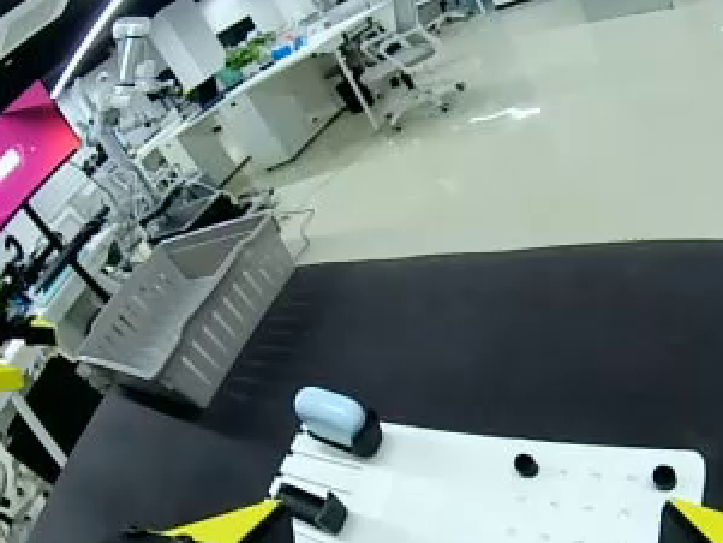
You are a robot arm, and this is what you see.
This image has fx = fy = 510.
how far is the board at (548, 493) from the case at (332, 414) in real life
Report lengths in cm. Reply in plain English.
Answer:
Taking depth into account, the case at (332, 414) and the board at (548, 493) are 14.6 cm apart.
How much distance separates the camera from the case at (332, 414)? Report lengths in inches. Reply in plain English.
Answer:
Seen from the camera, the case at (332, 414) lies at a depth of 12.7 in.
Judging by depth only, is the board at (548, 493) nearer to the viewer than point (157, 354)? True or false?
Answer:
true
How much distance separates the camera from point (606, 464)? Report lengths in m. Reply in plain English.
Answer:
The camera is separated from point (606, 464) by 0.238 m.
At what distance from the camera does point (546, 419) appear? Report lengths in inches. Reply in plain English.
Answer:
Point (546, 419) sits 11.3 in from the camera.
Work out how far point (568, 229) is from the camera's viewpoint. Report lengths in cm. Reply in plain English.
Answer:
The z-distance from the camera to point (568, 229) is 167.2 cm.
